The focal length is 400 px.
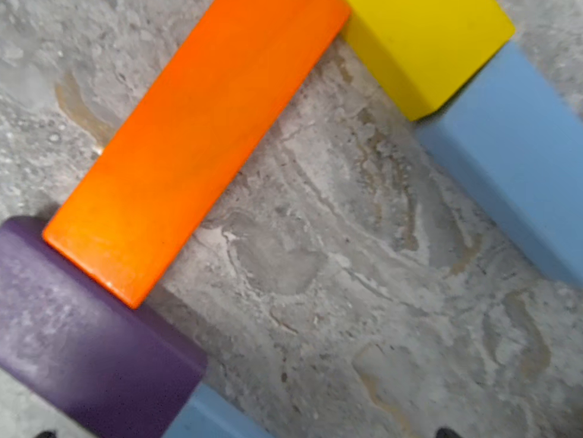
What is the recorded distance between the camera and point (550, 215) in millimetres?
116

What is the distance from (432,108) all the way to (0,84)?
0.376 ft

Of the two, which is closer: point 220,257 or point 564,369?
point 220,257

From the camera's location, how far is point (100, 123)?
4.17 inches

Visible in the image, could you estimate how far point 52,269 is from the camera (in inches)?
3.57

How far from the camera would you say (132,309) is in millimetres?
97

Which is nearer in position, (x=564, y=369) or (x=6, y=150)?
(x=6, y=150)

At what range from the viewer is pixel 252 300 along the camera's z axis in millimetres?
116

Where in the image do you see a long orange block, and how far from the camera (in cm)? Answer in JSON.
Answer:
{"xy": [197, 118], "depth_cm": 9.8}

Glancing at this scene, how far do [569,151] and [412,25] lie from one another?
0.053 metres

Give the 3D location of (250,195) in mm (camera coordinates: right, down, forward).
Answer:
(-13, -6, 115)

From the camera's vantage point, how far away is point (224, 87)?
3.89 inches

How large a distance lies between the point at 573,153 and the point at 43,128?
5.64 inches

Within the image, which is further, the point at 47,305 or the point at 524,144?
the point at 524,144

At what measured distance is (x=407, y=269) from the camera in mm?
126

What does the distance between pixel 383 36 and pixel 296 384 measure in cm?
9.3

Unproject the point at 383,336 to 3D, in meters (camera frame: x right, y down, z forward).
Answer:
(0.027, 0.033, 0.124)

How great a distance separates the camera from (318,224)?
0.119 meters
